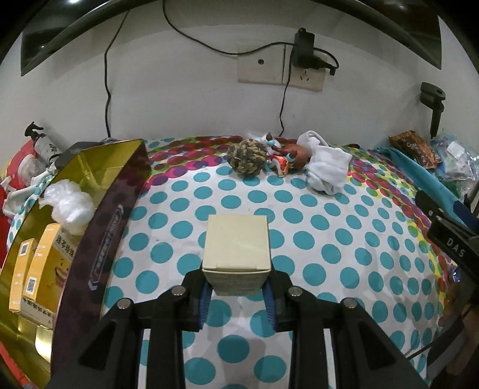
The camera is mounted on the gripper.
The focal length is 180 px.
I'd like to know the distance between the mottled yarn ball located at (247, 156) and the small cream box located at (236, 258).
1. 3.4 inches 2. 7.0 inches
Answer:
2.
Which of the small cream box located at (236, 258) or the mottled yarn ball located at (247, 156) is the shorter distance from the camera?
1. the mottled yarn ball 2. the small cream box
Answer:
2.
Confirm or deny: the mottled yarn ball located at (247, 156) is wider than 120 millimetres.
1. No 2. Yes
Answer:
1.
